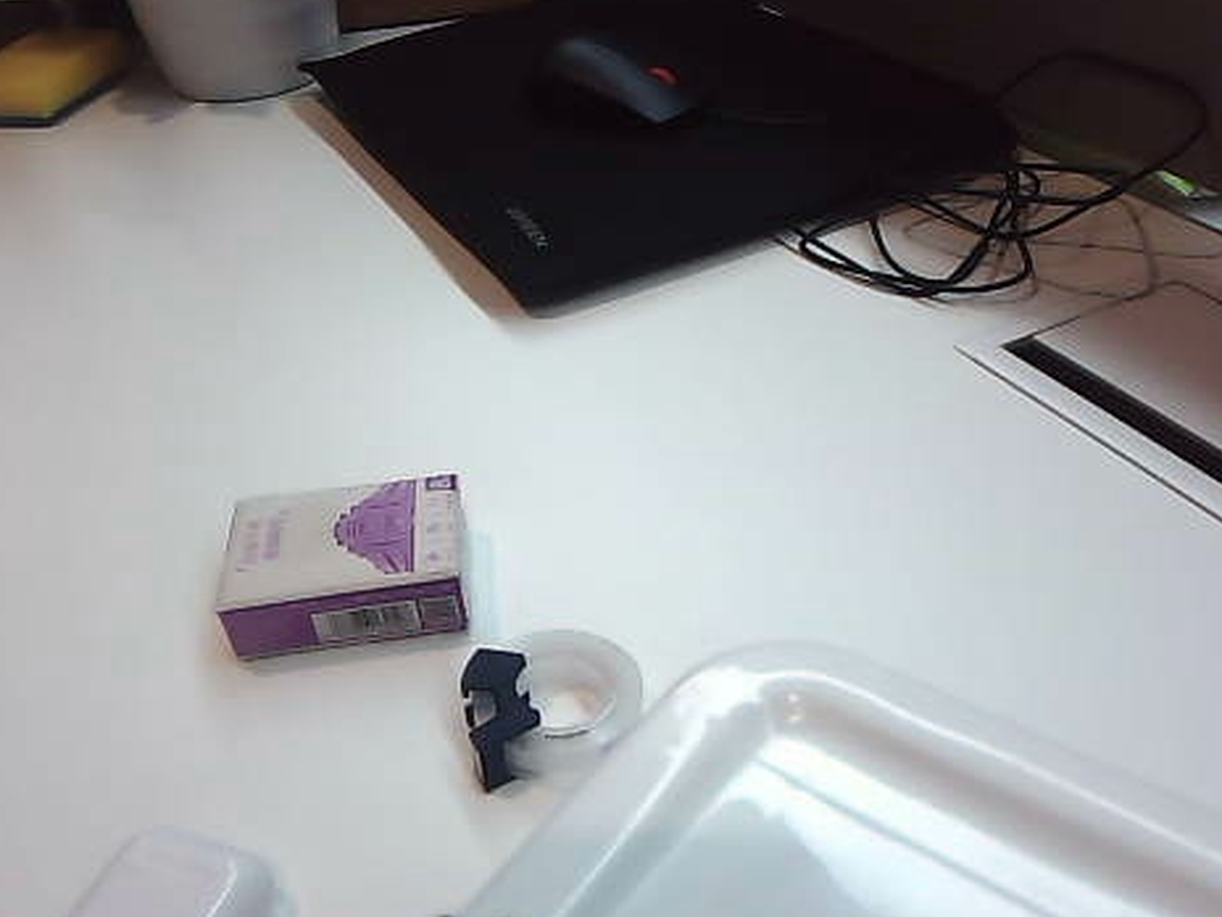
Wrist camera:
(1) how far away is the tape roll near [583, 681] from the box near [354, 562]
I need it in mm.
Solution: 81 mm
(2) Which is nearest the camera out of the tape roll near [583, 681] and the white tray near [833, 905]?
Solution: the white tray
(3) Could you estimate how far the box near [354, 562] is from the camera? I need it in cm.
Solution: 36.5 cm
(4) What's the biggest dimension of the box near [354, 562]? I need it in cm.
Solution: 7.3 cm
